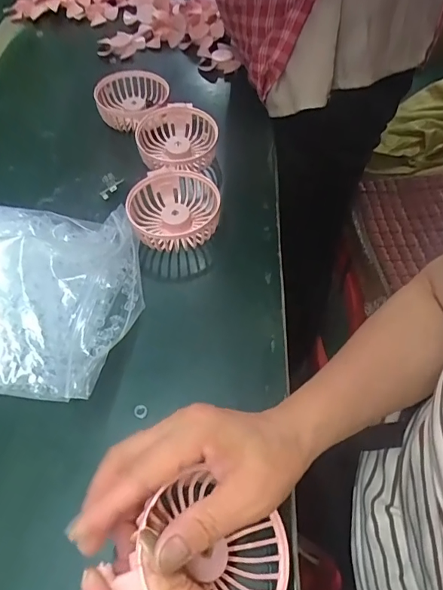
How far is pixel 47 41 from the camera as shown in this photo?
2.301 feet

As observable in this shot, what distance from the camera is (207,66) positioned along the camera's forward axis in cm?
62.5

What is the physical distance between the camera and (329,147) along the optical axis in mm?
568

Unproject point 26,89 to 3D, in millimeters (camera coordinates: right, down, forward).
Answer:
(-279, -294, 628)

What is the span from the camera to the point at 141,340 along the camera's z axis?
0.375 metres

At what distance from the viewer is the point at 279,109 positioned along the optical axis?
52.3 cm

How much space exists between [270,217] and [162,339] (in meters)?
0.167

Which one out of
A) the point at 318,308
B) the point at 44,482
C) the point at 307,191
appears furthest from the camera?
the point at 318,308

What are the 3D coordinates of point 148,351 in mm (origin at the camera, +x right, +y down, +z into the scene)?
(-63, 48, 374)

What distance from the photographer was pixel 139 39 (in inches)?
27.00

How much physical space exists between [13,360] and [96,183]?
0.766ft

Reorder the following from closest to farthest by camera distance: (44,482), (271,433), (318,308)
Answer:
(271,433) < (44,482) < (318,308)

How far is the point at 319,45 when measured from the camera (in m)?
0.449

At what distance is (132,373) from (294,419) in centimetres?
14.8

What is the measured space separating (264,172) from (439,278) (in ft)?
0.696

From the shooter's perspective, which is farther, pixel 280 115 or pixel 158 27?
pixel 158 27

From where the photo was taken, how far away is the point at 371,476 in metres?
0.363

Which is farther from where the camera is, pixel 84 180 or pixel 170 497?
pixel 84 180

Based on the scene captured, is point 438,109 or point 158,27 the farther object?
point 438,109

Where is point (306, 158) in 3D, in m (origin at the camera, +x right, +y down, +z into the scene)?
(0.114, -0.184, 0.589)

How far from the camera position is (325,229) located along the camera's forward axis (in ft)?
2.443

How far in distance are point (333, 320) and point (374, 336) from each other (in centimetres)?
57.4

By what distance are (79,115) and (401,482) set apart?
1.821ft
